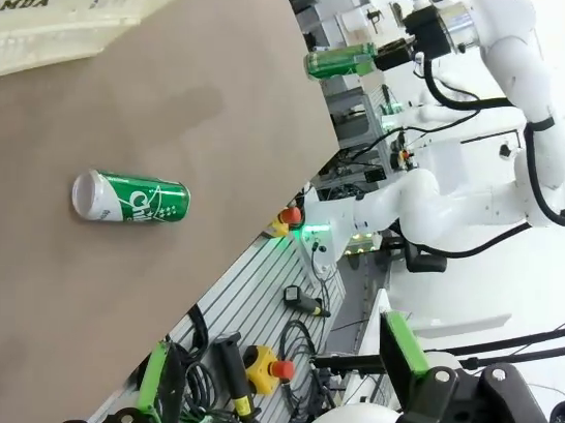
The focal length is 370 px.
<question>farther from camera: pixel 473,25 or pixel 60,183?</question>
<answer>pixel 473,25</answer>
<question>closer to camera: pixel 316,202 or pixel 440,297?</question>
<answer>pixel 316,202</answer>
<question>Next, the distance between pixel 440,297 and pixel 316,202.</question>
<answer>336 centimeters</answer>
<question>how far is it pixel 384,392 to pixel 60,183</question>
<answer>126 centimeters</answer>
<question>Where along the depth axis is pixel 169,114, counting from the camera?</question>
<answer>51 centimeters</answer>
<question>Along the viewing direction, how far away is pixel 384,392?</question>
<answer>121 centimeters</answer>
<question>Work out how far pixel 229,121 is from the camera's viewpoint.</question>
<answer>64 centimeters</answer>
<question>Taking depth into account, what's the distance between pixel 169,114 and pixel 473,25?</question>
<answer>49 centimeters</answer>
